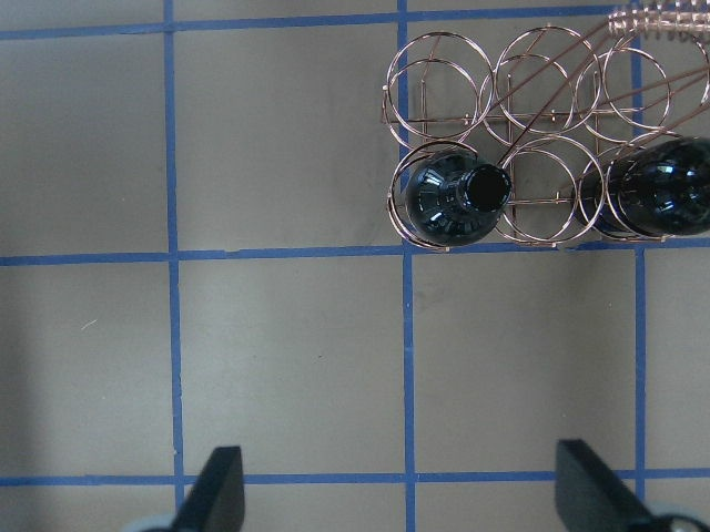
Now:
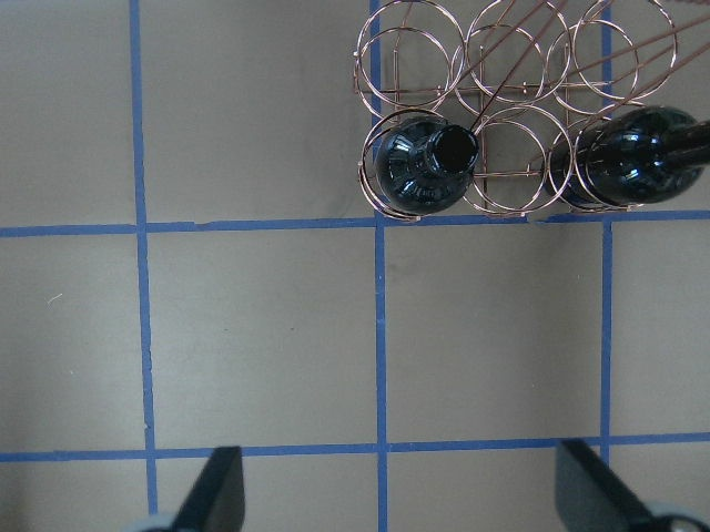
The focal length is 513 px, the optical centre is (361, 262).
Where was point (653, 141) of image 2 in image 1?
[689, 173]
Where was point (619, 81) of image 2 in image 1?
[650, 108]
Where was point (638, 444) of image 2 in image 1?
[675, 479]
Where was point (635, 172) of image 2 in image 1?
[669, 204]
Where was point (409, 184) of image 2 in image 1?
[438, 215]
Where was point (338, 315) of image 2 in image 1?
[366, 343]
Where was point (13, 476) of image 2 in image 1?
[46, 499]
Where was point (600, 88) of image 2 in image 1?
[631, 116]
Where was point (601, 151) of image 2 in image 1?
[634, 181]
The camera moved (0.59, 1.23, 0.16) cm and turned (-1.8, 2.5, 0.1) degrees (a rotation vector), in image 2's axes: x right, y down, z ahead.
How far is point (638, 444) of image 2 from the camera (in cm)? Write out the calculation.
Match in image 1: (675, 479)
Lens distortion: small
Without the rotation = (675, 479) rotated by (1.8, -2.5, -0.1) degrees = (642, 455)
Disparity in y = 455 − 444 = 11 px
Pixels from centre = 455 − 262 = 193 px
Depth = (focal length × move down − pixels from centre × move ahead) ÷ disparity = (513 × 1.23 − 193 × 0.16) ÷ 11 = (630.99 − 30.88) ÷ 11 = 600.11 ÷ 11 = 54.6 cm
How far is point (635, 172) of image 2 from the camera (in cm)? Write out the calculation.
Match in image 1: (669, 204)
Lens distortion: small
Without the rotation = (669, 204) rotated by (1.8, -2.5, -0.1) degrees = (640, 189)
Disparity in y = 189 − 172 = 17 px
Pixels from centre = 189 − 262 = -73 px
Depth = (focal length × move down − pixels from centre × move ahead) ÷ disparity = (513 × 1.23 − (-73) × 0.16) ÷ 17 = (630.99 − (-11.68)) ÷ 17 = 642.67 ÷ 17 = 37.8 cm
